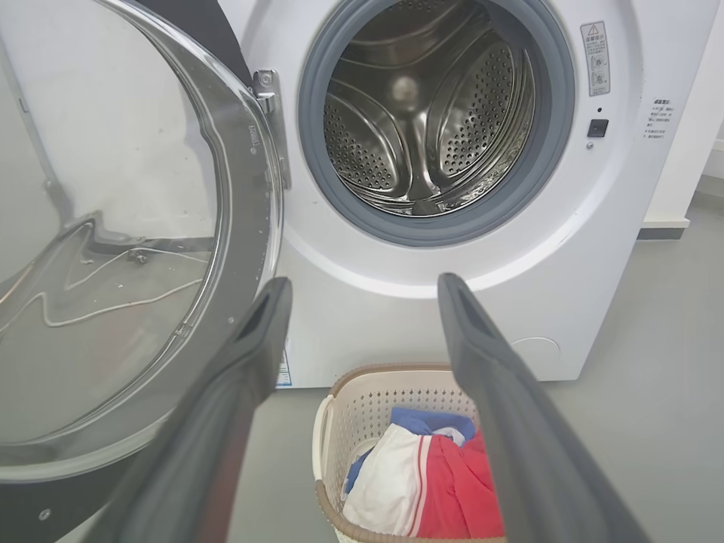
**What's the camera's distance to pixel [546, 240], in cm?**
52.5 centimeters.

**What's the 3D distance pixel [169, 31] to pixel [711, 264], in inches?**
55.6 inches.

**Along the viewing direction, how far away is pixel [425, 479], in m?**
0.485 meters.

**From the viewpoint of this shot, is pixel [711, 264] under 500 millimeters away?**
Nope.

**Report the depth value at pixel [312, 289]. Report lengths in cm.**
56.1 centimeters.

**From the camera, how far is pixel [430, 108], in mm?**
778 millimeters.

